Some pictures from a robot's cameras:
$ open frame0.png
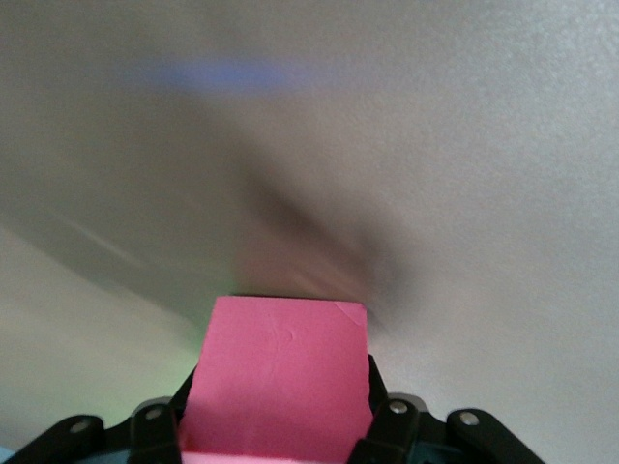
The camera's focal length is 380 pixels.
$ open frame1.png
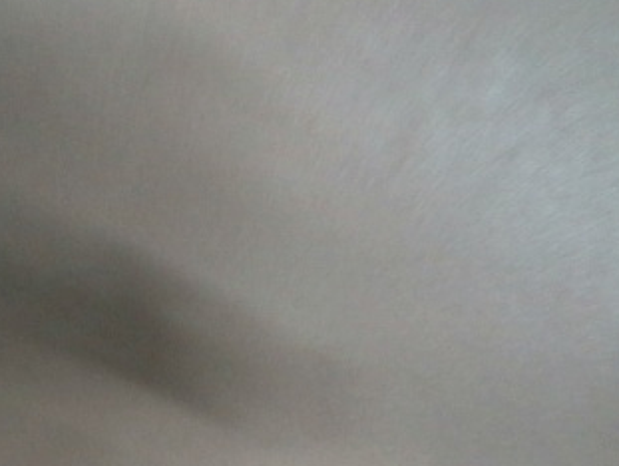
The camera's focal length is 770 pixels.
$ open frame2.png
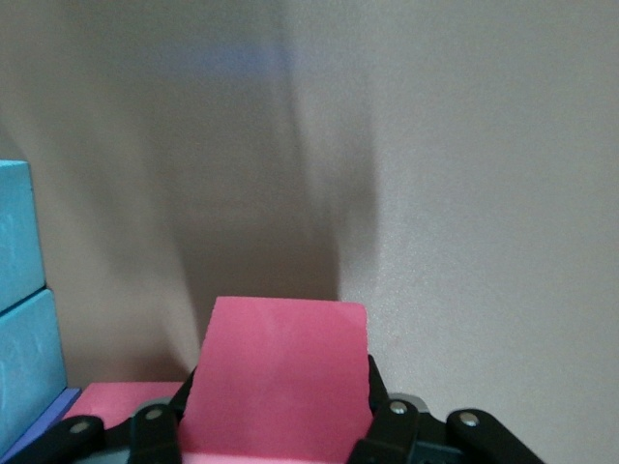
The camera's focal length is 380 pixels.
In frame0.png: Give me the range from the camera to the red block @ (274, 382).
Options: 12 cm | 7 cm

12 cm

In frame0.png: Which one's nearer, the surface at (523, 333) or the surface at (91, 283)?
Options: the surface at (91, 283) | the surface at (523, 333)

the surface at (523, 333)

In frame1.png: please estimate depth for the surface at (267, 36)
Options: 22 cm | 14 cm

22 cm

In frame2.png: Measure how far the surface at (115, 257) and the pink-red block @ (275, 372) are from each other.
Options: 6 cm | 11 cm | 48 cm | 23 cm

11 cm

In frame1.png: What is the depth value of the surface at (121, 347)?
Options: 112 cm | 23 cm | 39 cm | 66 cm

23 cm

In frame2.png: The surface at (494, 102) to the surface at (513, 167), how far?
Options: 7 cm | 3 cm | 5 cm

3 cm

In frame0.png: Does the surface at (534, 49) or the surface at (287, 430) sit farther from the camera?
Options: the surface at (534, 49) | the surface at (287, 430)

the surface at (287, 430)

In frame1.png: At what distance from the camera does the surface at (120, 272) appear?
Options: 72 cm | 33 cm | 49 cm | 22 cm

22 cm

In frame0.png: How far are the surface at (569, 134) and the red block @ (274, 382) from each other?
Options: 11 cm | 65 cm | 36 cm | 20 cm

11 cm

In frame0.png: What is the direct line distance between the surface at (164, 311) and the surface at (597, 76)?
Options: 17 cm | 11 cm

17 cm

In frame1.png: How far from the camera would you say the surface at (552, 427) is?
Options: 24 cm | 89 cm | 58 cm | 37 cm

24 cm

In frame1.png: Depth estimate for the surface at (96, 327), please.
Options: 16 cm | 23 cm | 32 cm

23 cm

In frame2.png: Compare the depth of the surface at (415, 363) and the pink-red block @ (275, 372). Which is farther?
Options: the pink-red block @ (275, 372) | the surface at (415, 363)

the surface at (415, 363)

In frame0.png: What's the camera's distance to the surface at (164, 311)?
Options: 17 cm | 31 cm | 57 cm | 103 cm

17 cm

